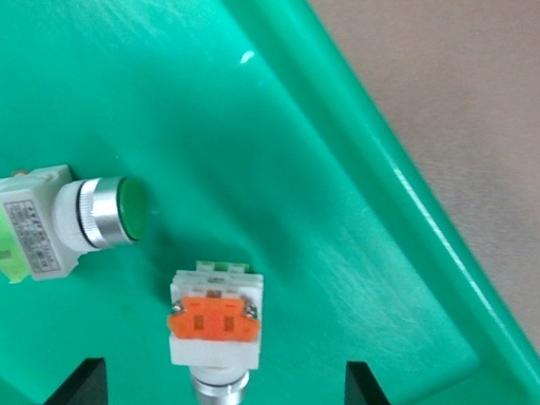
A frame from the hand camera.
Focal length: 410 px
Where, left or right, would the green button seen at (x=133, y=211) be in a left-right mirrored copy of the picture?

right

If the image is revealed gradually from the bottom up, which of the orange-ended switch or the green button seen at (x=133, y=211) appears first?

the orange-ended switch

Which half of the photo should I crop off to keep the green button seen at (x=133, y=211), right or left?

right

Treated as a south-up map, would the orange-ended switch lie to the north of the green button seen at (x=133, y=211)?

yes

